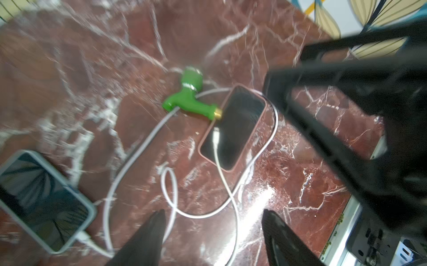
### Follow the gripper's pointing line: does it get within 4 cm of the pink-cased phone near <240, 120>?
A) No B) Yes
A)

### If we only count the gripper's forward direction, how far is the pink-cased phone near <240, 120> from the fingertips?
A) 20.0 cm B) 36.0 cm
A)

